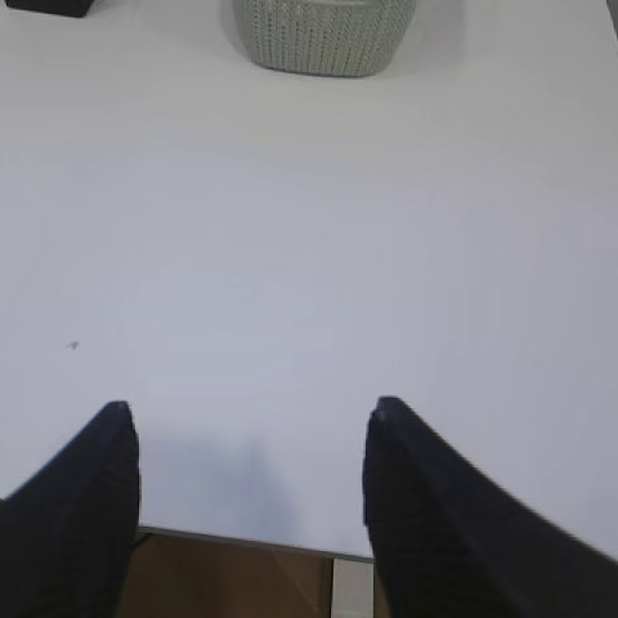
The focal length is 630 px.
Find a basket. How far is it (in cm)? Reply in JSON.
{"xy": [322, 31], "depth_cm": 47.4}
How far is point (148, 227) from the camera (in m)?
0.43
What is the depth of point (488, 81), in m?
0.52
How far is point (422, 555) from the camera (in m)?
0.09
